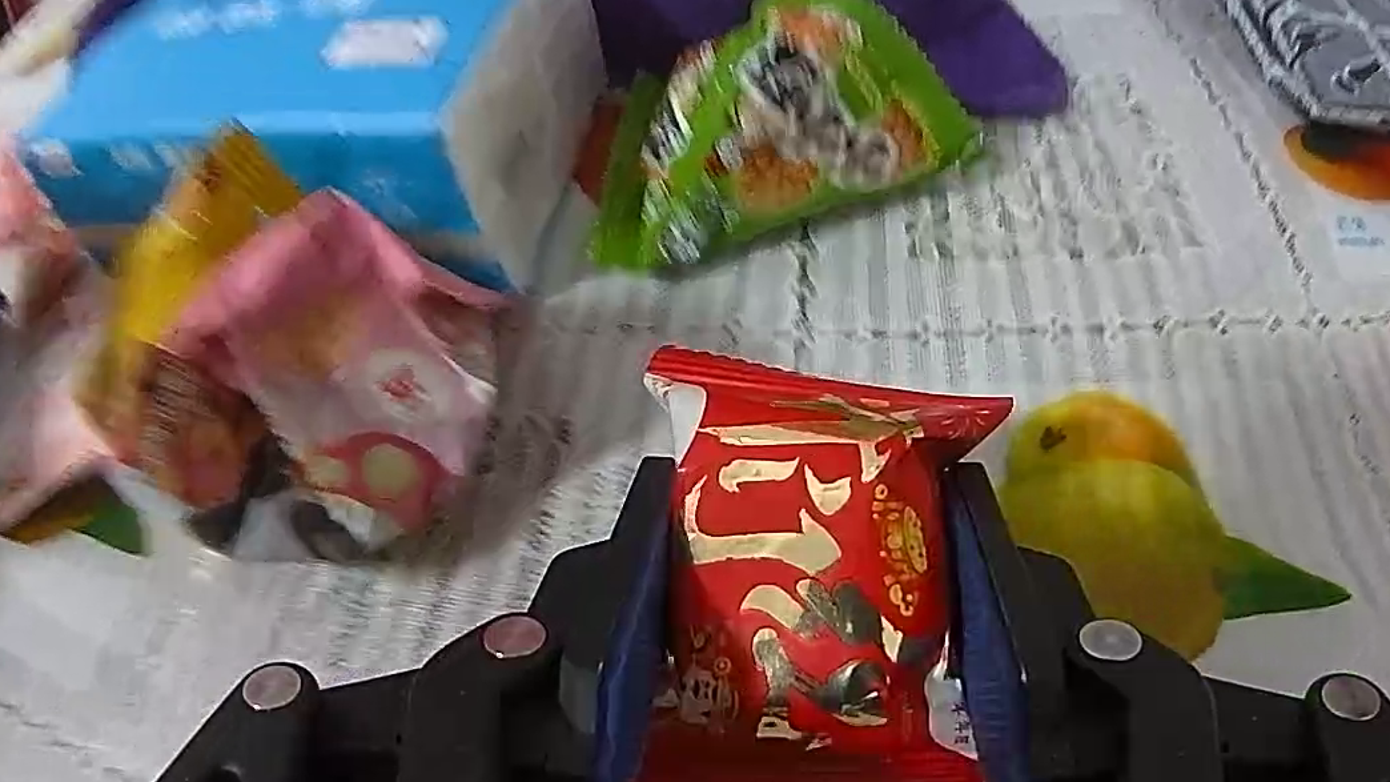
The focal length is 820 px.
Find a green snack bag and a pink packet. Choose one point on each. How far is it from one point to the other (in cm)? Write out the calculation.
Green snack bag: at (814, 111), depth: about 17.1 cm
Pink packet: at (364, 352), depth: about 11.2 cm
Gap across the image: about 8.3 cm
Depth gap = 17.1 - 11.2 = 5.9 cm
Distance = sqrt(gap across the image^2 + depth gap^2) = sqrt(8.3^2 + 5.9^2) = 10.2 cm
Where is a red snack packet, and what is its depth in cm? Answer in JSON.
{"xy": [814, 694], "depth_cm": 8.5}
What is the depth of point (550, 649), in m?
0.072
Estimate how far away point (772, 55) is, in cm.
16.3
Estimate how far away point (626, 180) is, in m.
0.191
